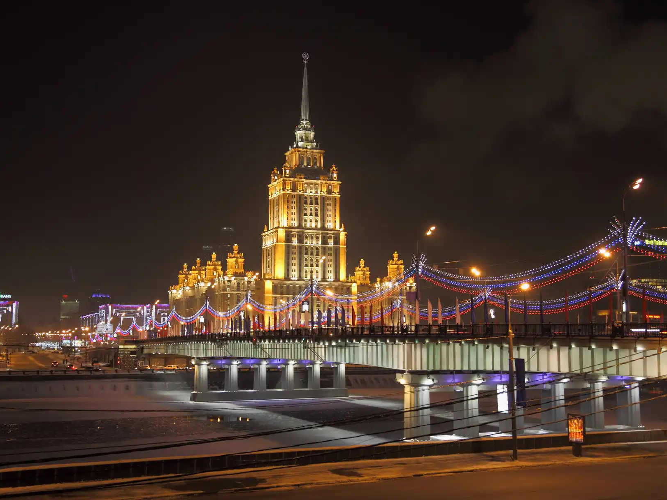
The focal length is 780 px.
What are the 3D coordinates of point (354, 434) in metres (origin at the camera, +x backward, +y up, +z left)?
(-66.63, -15.82, -1.79)

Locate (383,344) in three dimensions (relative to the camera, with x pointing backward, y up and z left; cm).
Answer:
(-6650, -806, -427)

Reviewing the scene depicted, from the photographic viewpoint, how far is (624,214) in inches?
1598

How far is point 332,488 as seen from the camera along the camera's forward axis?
27.2m

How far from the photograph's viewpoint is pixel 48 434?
6930cm

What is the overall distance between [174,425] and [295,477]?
50748 millimetres

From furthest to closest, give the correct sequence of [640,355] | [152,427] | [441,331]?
1. [152,427]
2. [441,331]
3. [640,355]

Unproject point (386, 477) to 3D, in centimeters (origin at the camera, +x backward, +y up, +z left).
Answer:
(-2907, -849, -198)

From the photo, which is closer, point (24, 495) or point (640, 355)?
point (24, 495)

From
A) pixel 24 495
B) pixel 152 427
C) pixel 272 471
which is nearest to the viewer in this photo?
pixel 24 495

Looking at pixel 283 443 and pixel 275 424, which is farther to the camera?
pixel 275 424

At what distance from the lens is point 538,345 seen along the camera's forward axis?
4564 centimetres

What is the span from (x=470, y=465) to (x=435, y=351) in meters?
25.8

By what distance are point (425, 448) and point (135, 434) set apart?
1647 inches

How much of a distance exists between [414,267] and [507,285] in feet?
28.0

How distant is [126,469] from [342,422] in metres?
8.27

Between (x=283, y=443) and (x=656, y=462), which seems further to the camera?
(x=283, y=443)

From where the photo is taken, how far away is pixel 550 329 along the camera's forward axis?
145 ft

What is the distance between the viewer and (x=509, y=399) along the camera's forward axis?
5201cm

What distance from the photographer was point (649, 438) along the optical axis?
40.6 metres

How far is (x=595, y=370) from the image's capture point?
42.8 metres

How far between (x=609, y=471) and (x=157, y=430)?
5065 cm

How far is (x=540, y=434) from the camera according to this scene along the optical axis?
49.9 metres
